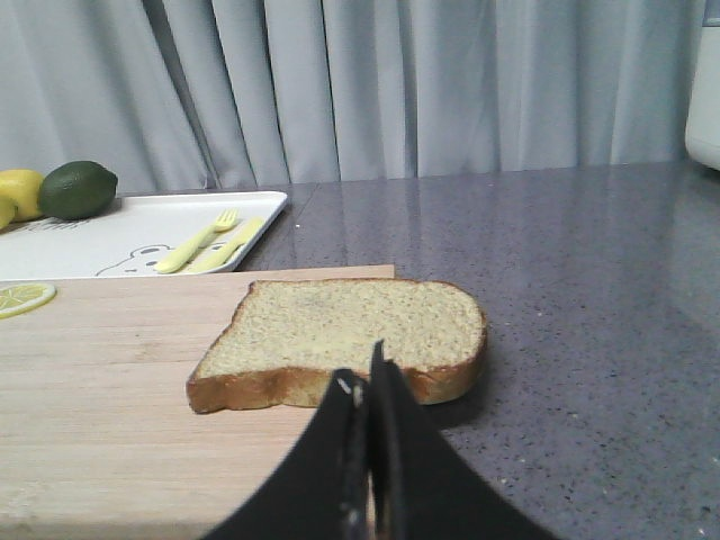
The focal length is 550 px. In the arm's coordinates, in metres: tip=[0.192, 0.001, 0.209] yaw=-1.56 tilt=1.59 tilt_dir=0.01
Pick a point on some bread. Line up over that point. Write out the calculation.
Bread: at (350, 334)
Going straight down, the gripper lands: below the image
Offset right in the image ≈ -0.014 m
Offset up in the image ≈ 0.158 m
Image right, in the arm's axes = (cos(yaw), sin(yaw)) = (cos(-1.56), sin(-1.56)) = (0.011, -1.000)
Image up, in the arm's axes = (-sin(yaw), cos(yaw)) = (1.000, 0.011)
Move = offset right × image right + offset up × image up = -0.014 × (0.011, -1.000) + 0.158 × (1.000, 0.011) = (0.158, 0.016) m
Goal = tip + move = (0.192, 0.001) + (0.158, 0.016) = (0.350, 0.017) m
Length of the move = √(0.158² + 0.016²) = 0.159 m
Lined up before moving (within 0.02 m)? 0.159 ≥ 0.02, so no
